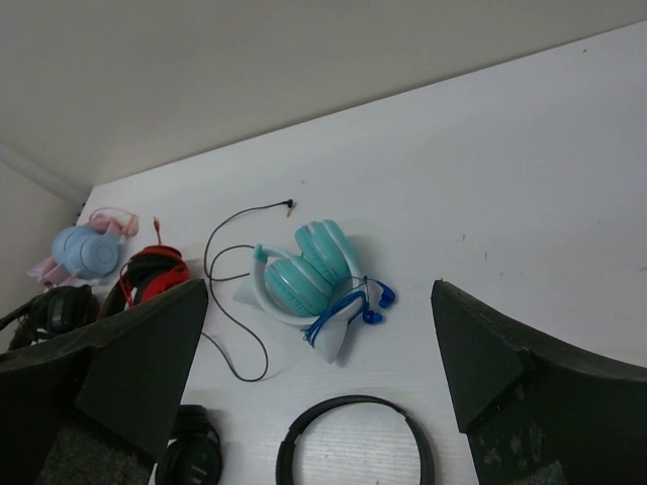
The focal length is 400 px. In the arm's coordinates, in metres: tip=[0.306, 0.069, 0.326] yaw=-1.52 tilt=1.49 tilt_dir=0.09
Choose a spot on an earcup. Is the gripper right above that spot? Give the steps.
Earcup: at (293, 280)
Going straight down, the gripper lands at: (460, 427)
Offset right in the image ≈ -0.148 m
Offset up in the image ≈ 0.153 m
Image right, in the arm's axes = (cos(yaw), sin(yaw)) = (cos(-1.52), sin(-1.52)) = (0.051, -0.999)
Image up, in the arm's axes = (-sin(yaw), cos(yaw)) = (0.999, 0.051)
Move = offset right × image right + offset up × image up = -0.148 × (0.051, -0.999) + 0.153 × (0.999, 0.051) = (0.145, 0.156) m
Target = tip + move = (0.306, 0.069) + (0.145, 0.156) = (0.451, 0.225) m
Distance to move = √(0.145² + 0.156²) = 0.213 m
Lined up (within 0.02 m)? 0.213 ≥ 0.02, so no
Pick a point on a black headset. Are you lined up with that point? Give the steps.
Black headset: at (286, 450)
Going straight down, the gripper lands at: (460, 427)
Offset right in the image ≈ -0.182 m
Offset up in the image ≈ -0.015 m
Image right, in the arm's axes = (cos(yaw), sin(yaw)) = (cos(-1.52), sin(-1.52)) = (0.051, -0.999)
Image up, in the arm's axes = (-sin(yaw), cos(yaw)) = (0.999, 0.051)
Move = offset right × image right + offset up × image up = -0.182 × (0.051, -0.999) + (-0.015) × (0.999, 0.051) = (-0.024, 0.181) m
Target = tip + move = (0.306, 0.069) + (-0.024, 0.181) = (0.282, 0.250) m
Distance to move = √((-0.024)² + 0.181²) = 0.183 m
Lined up (within 0.02 m)? 0.183 ≥ 0.02, so no
